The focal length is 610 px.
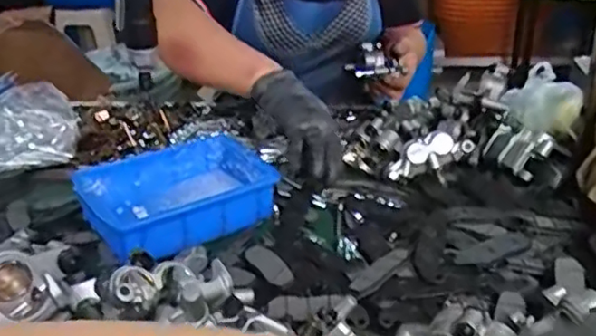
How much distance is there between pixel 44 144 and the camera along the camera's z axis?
87.3cm

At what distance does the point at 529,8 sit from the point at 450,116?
6.855 feet

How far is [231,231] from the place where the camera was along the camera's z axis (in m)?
0.69

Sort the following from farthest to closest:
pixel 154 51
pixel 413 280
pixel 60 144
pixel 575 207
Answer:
1. pixel 60 144
2. pixel 154 51
3. pixel 575 207
4. pixel 413 280

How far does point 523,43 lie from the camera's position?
2714 mm

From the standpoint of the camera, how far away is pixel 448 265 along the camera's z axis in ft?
1.91

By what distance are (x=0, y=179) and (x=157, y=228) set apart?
32.5 cm

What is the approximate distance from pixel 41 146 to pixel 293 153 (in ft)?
1.26

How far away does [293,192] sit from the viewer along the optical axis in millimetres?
742

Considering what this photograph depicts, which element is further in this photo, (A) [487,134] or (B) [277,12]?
(B) [277,12]

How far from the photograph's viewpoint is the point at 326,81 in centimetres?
100.4

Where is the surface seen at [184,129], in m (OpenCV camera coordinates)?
(-0.178, -0.061, 0.960)

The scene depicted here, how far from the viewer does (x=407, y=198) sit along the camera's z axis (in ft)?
2.37

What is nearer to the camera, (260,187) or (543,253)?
(543,253)

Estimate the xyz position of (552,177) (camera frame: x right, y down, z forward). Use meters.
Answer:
(0.284, 0.011, 0.687)

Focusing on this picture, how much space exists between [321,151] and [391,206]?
0.355 ft

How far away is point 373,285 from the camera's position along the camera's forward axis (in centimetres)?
57.2

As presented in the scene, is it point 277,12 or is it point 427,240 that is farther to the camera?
point 277,12

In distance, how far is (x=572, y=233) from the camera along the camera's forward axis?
649 mm

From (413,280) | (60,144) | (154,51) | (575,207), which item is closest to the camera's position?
(413,280)

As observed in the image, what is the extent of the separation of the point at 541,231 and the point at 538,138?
137 mm

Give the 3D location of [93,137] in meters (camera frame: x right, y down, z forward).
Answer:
(-0.310, -0.047, 0.929)

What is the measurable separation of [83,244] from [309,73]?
46.6cm
